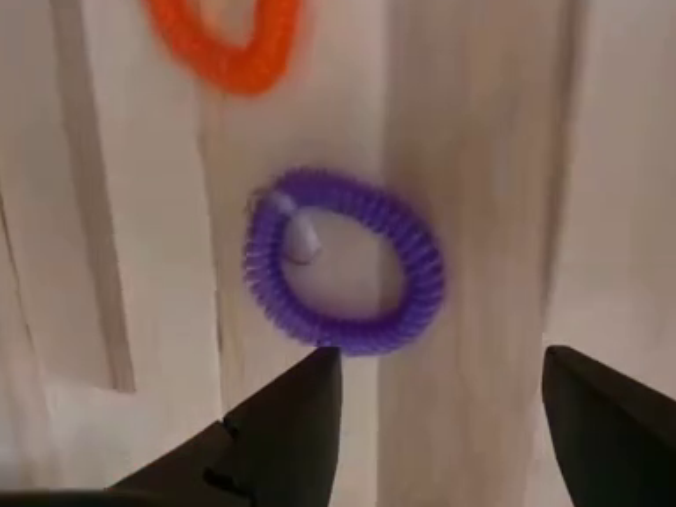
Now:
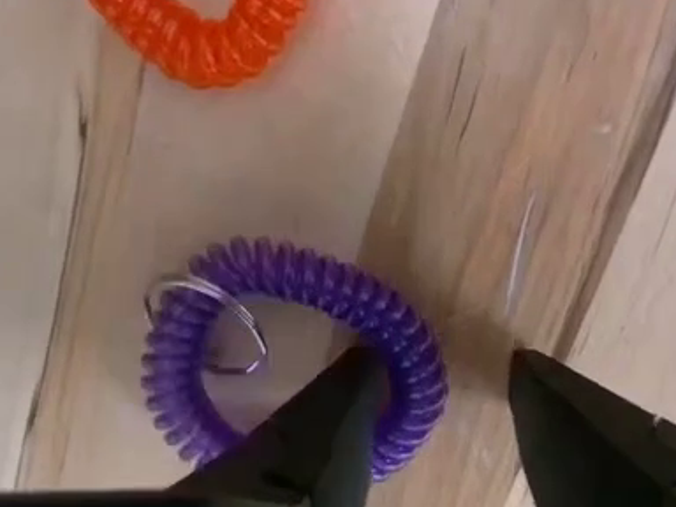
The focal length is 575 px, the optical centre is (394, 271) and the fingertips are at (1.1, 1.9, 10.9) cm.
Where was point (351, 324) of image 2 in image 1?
[375, 230]
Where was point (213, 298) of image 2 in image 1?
[283, 214]
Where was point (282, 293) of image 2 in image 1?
[330, 207]
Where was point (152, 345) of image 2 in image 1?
[250, 249]
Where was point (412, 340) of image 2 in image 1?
[418, 244]
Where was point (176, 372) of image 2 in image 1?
[265, 266]
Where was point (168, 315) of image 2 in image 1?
[257, 227]
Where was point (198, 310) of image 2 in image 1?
[274, 223]
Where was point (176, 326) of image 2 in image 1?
[262, 235]
